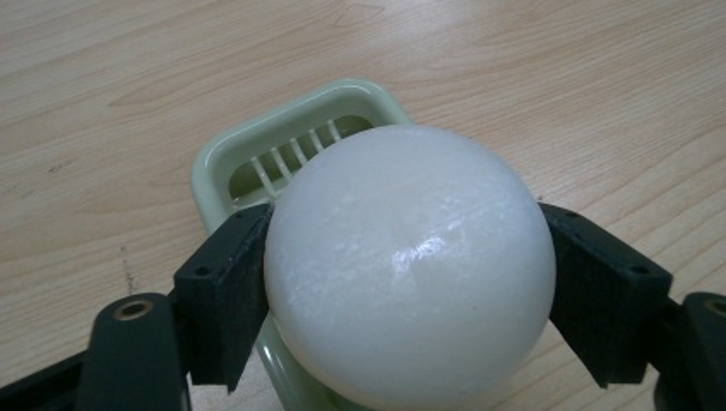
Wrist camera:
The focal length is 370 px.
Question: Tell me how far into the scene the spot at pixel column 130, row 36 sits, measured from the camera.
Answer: 20.7 cm.

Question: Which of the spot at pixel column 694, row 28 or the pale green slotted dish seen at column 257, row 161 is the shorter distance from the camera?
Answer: The pale green slotted dish seen at column 257, row 161.

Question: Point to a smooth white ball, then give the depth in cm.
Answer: column 408, row 264, 6.7 cm

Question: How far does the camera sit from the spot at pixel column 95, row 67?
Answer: 19.9 cm.

